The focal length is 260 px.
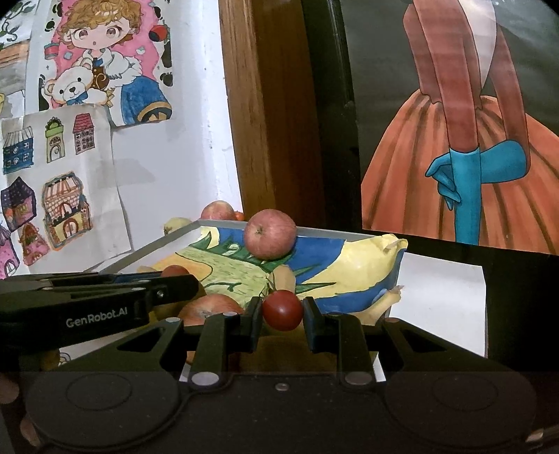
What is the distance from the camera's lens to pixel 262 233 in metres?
0.339

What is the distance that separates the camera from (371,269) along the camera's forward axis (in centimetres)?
30.2

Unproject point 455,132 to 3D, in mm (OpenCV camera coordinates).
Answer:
(371, -232, 433)

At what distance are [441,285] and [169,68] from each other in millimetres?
569

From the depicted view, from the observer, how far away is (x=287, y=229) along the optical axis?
0.338 metres

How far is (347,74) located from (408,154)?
23.3 centimetres

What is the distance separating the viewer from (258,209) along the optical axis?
1.684 feet

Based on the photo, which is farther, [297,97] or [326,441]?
[297,97]

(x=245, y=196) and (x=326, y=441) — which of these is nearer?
(x=326, y=441)

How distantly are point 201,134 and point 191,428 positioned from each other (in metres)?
0.542

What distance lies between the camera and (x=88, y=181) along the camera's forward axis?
0.316 m

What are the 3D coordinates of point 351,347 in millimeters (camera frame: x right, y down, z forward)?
(21, 32, 72)

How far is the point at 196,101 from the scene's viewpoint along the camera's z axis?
1.510 feet

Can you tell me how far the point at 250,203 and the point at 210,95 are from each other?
247 millimetres

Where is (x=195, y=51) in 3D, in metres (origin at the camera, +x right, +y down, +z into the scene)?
(-0.182, -0.398, 0.419)

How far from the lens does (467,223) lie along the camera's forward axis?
1.605 feet

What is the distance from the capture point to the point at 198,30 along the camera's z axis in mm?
402

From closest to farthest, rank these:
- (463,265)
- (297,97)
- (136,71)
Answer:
(463,265) < (136,71) < (297,97)

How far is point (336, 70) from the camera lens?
20.07 inches

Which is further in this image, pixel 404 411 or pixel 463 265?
pixel 463 265

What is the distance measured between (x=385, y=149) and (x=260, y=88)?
1.008ft

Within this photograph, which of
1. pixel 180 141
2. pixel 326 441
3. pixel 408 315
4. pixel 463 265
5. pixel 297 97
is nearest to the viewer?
pixel 326 441

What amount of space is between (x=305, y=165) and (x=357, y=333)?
527 mm
